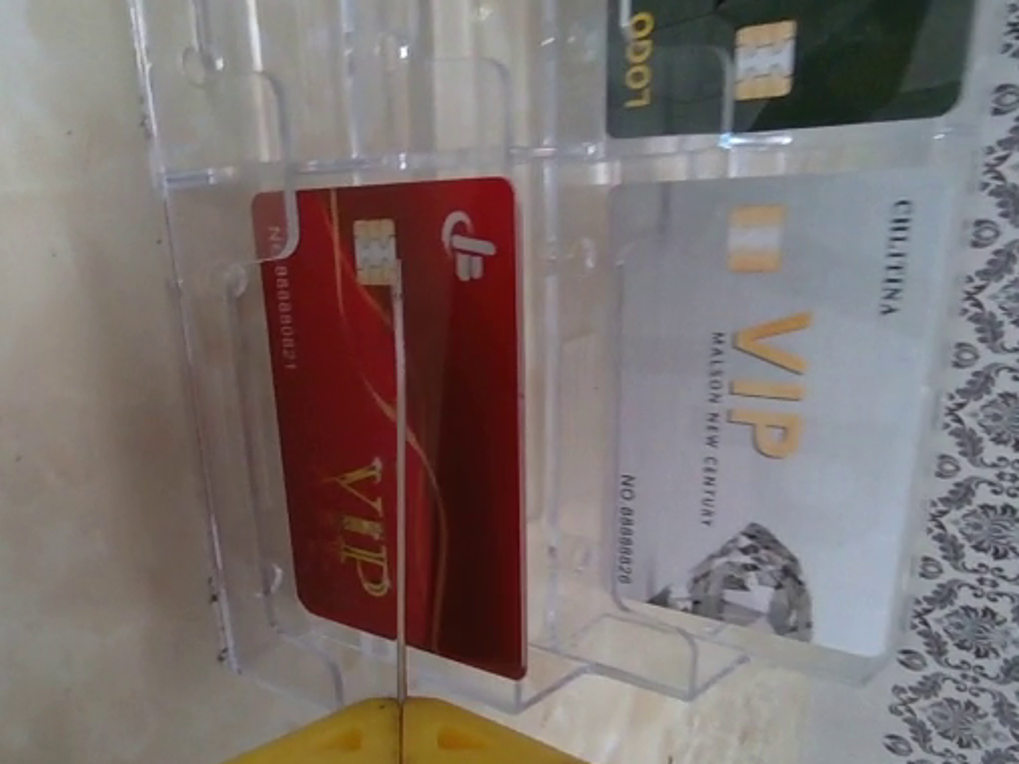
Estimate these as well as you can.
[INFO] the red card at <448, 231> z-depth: 4.8 inches.
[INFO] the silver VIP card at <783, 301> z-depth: 5.3 inches.
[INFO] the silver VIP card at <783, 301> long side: 3.3 inches.
